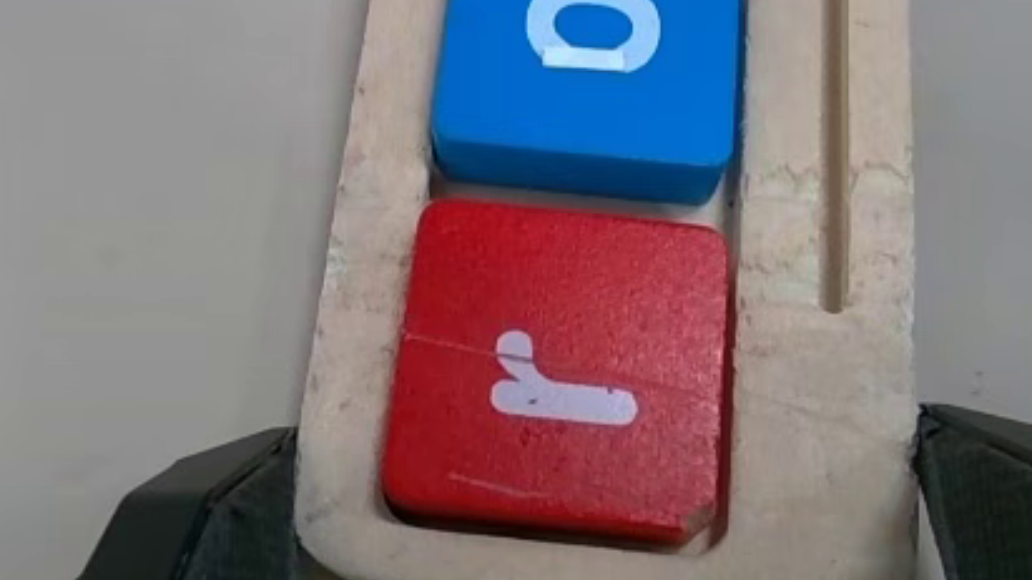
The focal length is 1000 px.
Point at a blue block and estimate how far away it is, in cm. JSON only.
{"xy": [591, 28], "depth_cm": 10.5}
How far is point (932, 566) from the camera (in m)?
0.102
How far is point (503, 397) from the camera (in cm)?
9.6
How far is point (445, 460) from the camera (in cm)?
9.4
